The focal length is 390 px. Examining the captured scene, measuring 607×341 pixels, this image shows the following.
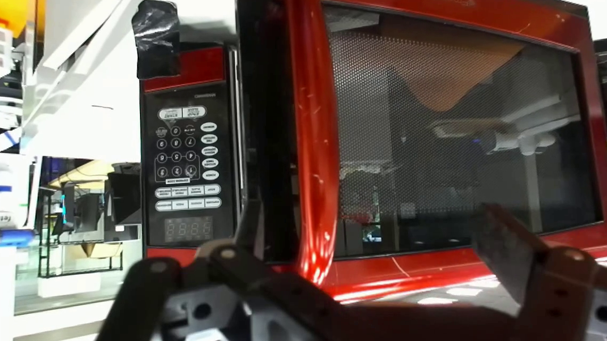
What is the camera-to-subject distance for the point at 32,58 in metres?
0.91

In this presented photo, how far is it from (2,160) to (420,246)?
337.8 cm

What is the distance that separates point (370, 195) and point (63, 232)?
419.9 centimetres

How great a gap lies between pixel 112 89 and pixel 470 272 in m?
0.59

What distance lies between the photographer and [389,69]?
28.0 cm

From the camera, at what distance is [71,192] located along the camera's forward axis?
3.56 metres

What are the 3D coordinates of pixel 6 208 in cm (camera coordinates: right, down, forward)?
(-216.4, 27.8, 283.3)

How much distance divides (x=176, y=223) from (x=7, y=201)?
315.6 centimetres

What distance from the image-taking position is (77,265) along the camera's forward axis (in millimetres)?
4223

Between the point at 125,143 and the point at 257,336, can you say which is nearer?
the point at 257,336

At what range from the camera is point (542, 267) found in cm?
11.0

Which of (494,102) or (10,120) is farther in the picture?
(10,120)

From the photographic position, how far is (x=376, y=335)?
7.6 cm

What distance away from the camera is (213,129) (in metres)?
0.43

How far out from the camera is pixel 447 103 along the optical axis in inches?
11.85

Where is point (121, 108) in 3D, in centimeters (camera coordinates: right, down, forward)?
(-33.1, -11.4, 70.9)

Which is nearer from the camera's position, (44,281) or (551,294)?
(551,294)
